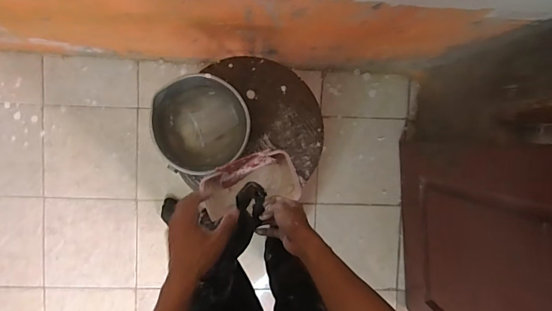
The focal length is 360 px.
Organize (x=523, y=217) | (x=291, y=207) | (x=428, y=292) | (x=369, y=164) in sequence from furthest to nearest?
(x=369, y=164) → (x=428, y=292) → (x=523, y=217) → (x=291, y=207)

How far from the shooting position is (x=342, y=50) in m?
0.965

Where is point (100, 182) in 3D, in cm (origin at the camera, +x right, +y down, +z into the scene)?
(-58.2, 8.8, 120.4)

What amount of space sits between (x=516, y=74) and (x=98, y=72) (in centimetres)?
118.9

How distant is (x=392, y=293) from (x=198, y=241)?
1.039 meters

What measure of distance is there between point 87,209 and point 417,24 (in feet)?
3.683

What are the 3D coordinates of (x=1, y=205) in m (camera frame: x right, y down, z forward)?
(-0.908, 0.164, 1.201)

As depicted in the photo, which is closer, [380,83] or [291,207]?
[291,207]

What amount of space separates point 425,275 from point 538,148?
0.613m

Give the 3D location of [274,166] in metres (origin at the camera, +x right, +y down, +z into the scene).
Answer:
(-0.003, 0.023, 0.751)

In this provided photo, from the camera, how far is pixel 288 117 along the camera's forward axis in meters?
0.782

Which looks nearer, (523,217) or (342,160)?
(523,217)

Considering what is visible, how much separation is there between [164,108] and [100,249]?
28.64 inches

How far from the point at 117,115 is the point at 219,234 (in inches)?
33.53

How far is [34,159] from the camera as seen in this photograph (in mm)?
1192

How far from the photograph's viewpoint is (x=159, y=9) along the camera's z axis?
2.253 ft

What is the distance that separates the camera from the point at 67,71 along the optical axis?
1.186 meters

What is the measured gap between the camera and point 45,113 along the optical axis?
118.9 cm

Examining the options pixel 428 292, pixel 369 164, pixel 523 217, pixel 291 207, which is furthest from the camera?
pixel 369 164

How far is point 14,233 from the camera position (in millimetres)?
1202

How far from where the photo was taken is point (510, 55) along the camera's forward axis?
853 millimetres

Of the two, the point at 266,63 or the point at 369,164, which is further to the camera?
the point at 369,164

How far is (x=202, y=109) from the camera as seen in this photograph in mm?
747
